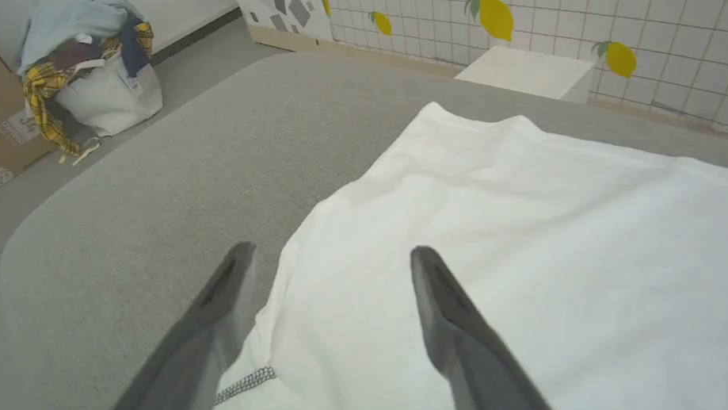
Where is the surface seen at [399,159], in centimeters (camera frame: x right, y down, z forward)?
(3.0, -3.8, 34.3)

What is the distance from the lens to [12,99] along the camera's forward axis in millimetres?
1238

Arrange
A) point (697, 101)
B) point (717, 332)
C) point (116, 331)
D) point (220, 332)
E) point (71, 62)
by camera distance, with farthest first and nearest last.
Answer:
point (71, 62)
point (697, 101)
point (116, 331)
point (717, 332)
point (220, 332)

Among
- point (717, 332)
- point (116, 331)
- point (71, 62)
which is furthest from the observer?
point (71, 62)

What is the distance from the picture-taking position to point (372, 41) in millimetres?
1209

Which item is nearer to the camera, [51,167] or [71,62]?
[71,62]

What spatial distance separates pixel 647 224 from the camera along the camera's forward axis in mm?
255

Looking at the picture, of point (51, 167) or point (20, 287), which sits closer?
point (20, 287)

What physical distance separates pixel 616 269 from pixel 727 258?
58 mm

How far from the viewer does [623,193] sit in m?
0.277

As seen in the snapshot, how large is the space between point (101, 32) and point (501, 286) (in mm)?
1498

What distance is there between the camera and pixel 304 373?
22.4 cm

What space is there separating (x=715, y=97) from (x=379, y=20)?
77.4cm

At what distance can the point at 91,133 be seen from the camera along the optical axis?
1438 millimetres

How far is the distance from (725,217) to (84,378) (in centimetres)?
44.2

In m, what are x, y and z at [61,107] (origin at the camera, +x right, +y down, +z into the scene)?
(-1.171, -0.383, 1.391)

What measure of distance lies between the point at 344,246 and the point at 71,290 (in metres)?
0.262

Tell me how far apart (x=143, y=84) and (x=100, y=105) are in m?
0.183

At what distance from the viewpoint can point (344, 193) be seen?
30.9 centimetres

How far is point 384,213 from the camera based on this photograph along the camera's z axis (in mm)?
298

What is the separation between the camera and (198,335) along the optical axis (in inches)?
2.92

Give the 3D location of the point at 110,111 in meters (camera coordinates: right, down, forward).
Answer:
(-0.927, -0.345, 1.342)
